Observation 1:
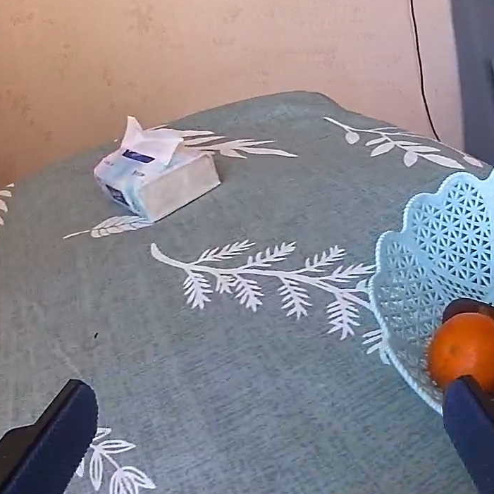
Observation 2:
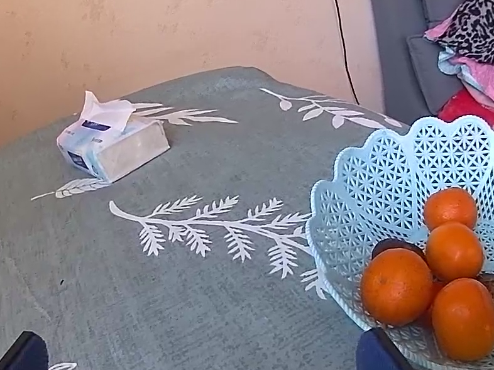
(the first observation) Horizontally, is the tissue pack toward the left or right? left
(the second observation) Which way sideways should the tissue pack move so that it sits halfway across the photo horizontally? right
